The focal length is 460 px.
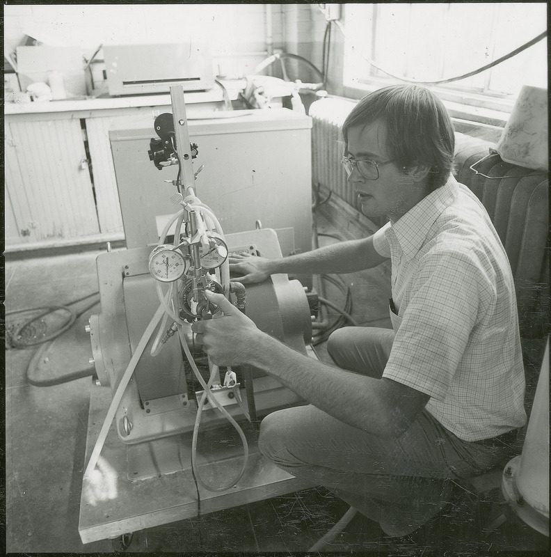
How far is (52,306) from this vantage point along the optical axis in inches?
89.8

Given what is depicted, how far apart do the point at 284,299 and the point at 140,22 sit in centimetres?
76

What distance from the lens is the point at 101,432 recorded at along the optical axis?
49.4 inches

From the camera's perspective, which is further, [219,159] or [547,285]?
[219,159]

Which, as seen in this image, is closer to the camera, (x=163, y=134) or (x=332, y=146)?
(x=163, y=134)

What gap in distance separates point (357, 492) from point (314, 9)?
123cm

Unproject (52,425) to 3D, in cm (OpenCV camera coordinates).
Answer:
(-81, 53, 168)

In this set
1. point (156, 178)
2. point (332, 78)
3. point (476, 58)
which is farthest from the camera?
point (156, 178)

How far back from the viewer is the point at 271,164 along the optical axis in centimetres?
178

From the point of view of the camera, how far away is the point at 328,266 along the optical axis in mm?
1468

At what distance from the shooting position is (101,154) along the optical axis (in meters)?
2.72

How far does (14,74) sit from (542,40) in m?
2.07

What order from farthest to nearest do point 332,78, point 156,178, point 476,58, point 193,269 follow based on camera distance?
1. point 156,178
2. point 332,78
3. point 476,58
4. point 193,269

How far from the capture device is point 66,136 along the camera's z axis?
2.61 meters

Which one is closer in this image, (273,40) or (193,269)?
(193,269)

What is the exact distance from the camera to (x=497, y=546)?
107cm

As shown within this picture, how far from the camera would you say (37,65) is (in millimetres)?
2195

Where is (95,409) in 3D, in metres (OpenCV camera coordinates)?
(-0.61, 0.45, 1.58)

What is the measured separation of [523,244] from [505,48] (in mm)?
465

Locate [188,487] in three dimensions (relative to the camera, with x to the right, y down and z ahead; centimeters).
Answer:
(-22, 53, 118)

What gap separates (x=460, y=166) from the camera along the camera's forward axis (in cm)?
126

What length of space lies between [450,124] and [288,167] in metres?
0.84

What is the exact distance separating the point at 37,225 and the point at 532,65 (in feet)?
8.13
